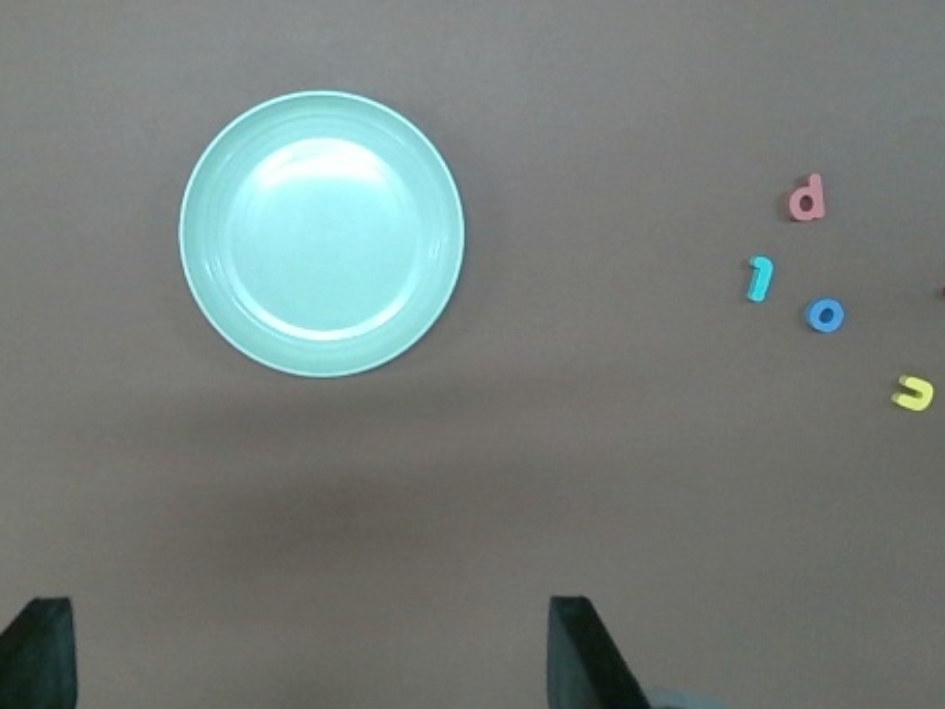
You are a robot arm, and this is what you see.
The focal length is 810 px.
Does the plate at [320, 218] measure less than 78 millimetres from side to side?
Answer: no
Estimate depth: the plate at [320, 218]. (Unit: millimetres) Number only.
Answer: 575
